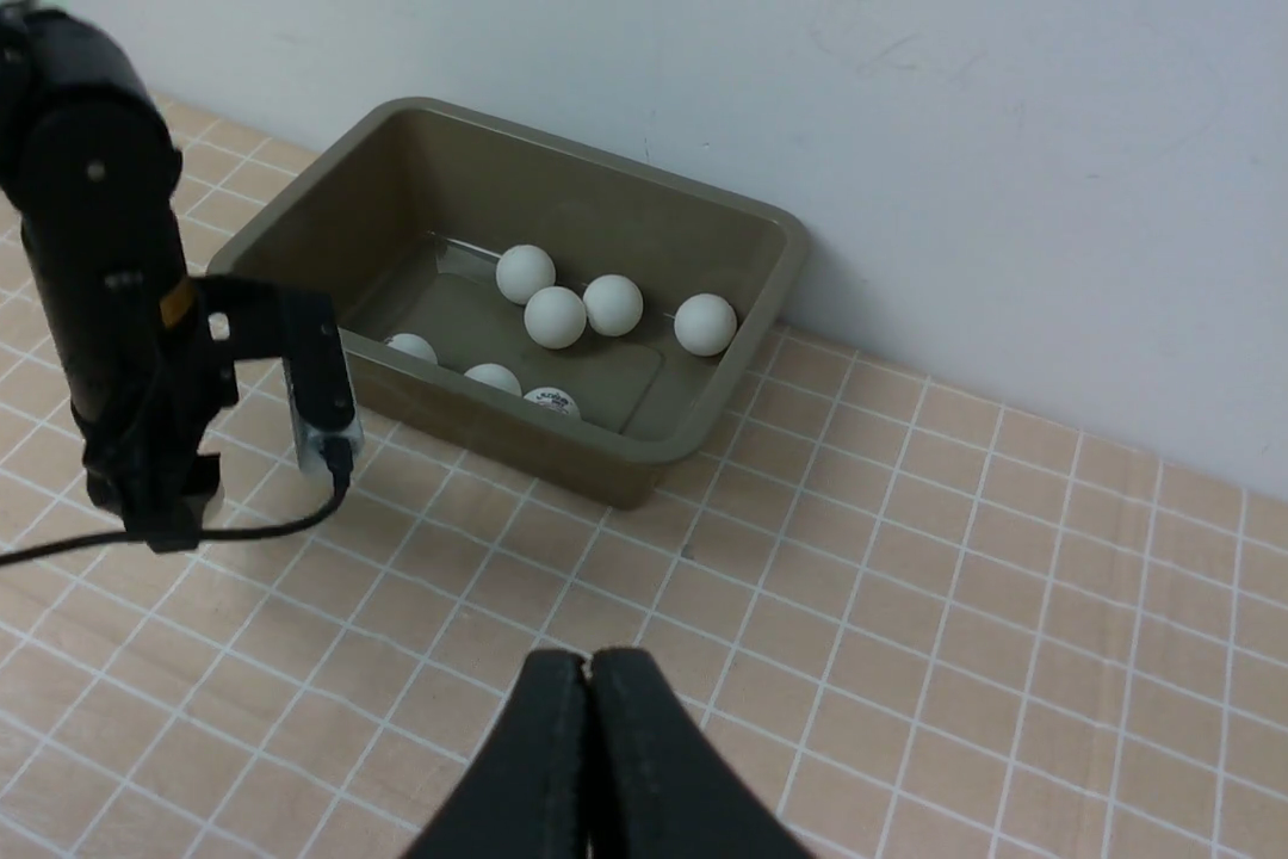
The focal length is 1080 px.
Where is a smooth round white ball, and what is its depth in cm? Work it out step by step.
Location: (557, 311)
Opposite edges: (533, 296), (576, 339)
Span in pixels = √((576 - 533)² + (339 - 296)²) = 61 px
True span ≈ 3.9 cm
Depth = focal length · true span / span in pixels = 1080 · 3.9 / 61 = 69.0 cm
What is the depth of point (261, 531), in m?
0.598
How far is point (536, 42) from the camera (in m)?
0.681
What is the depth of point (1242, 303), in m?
0.580
